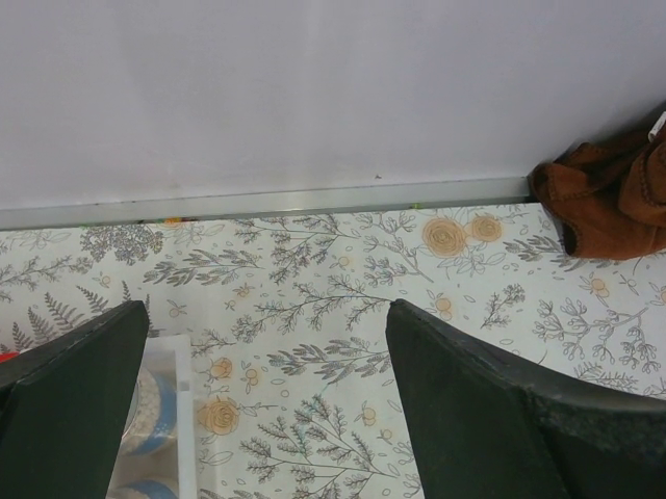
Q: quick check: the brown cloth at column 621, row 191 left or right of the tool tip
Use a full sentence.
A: To line up with the brown cloth at column 621, row 191, the gripper must shift right.
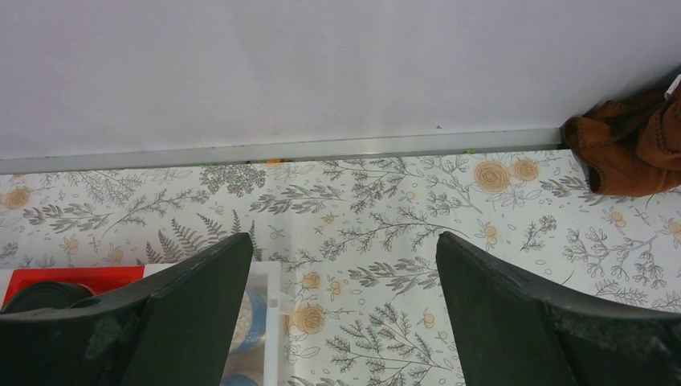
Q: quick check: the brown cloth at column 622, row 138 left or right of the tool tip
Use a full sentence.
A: To line up with the brown cloth at column 622, row 138, the gripper must shift right.
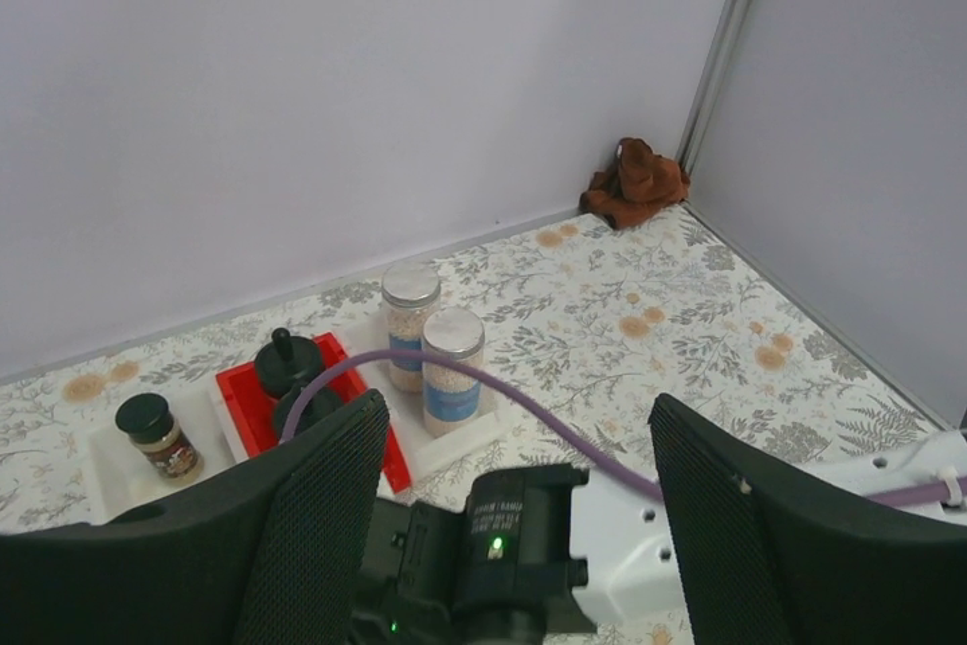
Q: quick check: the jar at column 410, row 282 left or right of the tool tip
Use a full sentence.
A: To line up with the jar at column 410, row 282, the gripper must shift left.
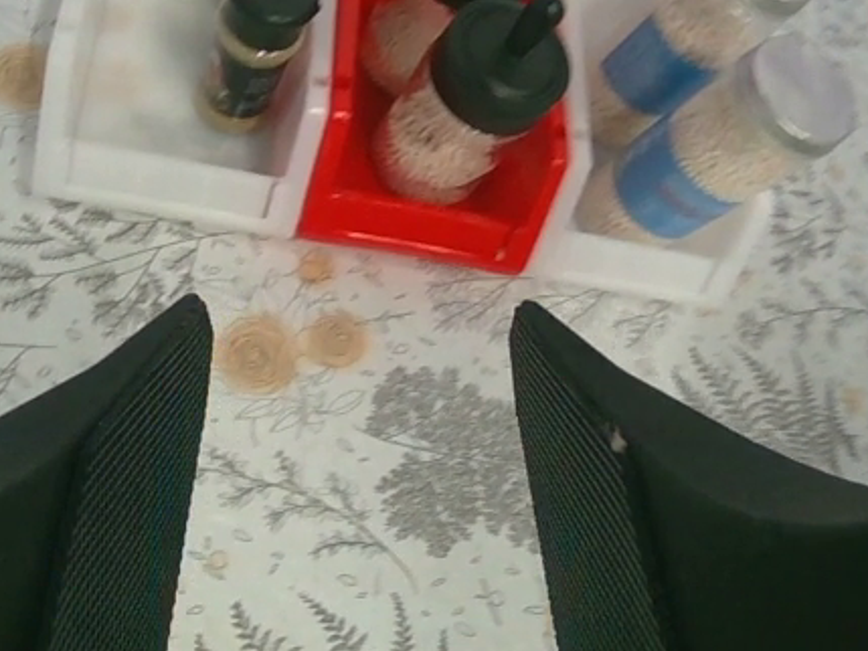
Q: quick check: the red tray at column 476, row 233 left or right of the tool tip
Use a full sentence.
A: To line up with the red tray at column 476, row 233, the gripper must shift right.
